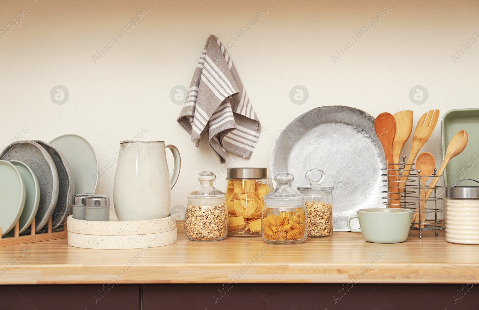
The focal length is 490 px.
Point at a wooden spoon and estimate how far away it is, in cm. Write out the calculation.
Pixel: (386, 143)
Edge pixels: (383, 113), (394, 207)
Apparent size = √((394 - 383)² + (207 - 113)²) = 95 px
Actual size ≈ 24.0 cm
Distance from the camera = focal length × actual size / apparent size = 490 × 24.0 / 95 = 123.8 cm
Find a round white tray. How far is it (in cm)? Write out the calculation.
Pixel: (121, 240)
Edge pixels: (68, 241), (175, 239)
Apparent size = √((175 - 68)² + (241 - 239)²) = 107 px
Actual size ≈ 23.6 cm
Distance from the camera = focal length × actual size / apparent size = 490 × 23.6 / 107 = 108.1 cm
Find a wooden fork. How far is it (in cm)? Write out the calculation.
Pixel: (418, 142)
Edge pixels: (399, 195), (433, 110)
Apparent size = √((433 - 399)² + (195 - 110)²) = 92 px
Actual size ≈ 23.3 cm
Distance from the camera = focal length × actual size / apparent size = 490 × 23.3 / 92 = 124.1 cm
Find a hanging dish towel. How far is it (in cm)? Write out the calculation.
Pixel: (220, 105)
Edge pixels: (209, 36), (225, 160)
Apparent size = √((225 - 209)² + (160 - 36)²) = 125 px
Actual size ≈ 33.8 cm
Distance from the camera = focal length × actual size / apparent size = 490 × 33.8 / 125 = 132.5 cm
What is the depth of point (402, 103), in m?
1.383
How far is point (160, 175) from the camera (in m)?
1.138
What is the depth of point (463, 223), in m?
1.089
